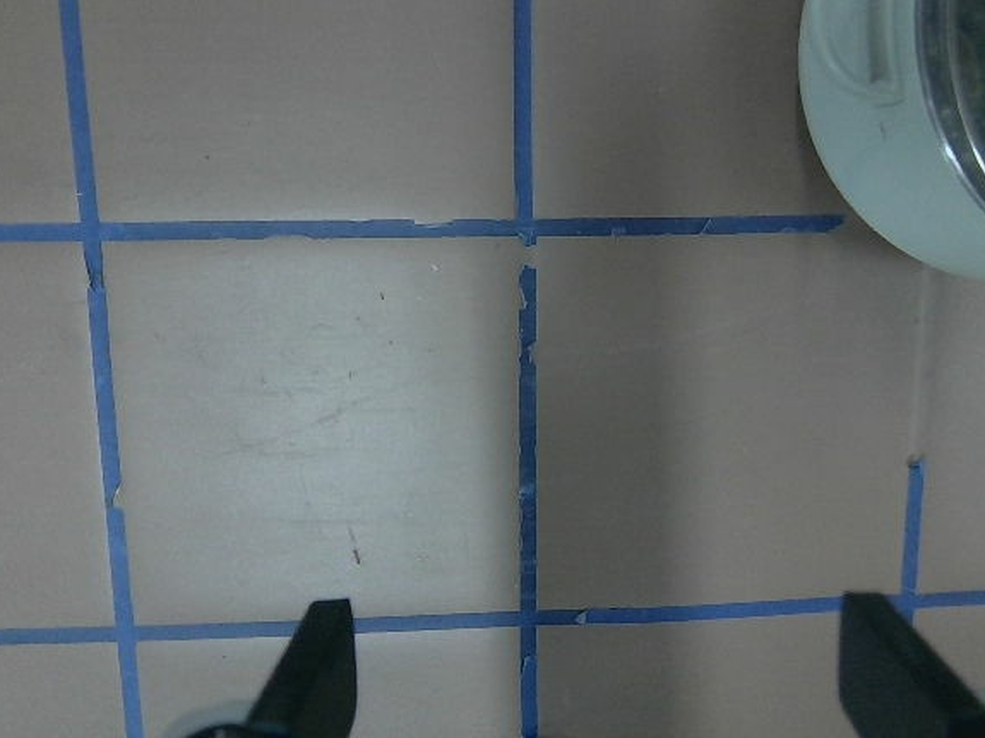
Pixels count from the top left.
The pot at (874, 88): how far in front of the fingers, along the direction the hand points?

Measured along the approach axis, the fingertips are short of the pot at (874, 88) by 0.186 metres.

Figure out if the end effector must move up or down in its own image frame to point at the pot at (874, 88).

For the fingers to point right at the pot at (874, 88), the wrist-cam view says move up.

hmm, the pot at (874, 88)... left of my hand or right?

Compared with the jaws, the pot at (874, 88) is off to the right.

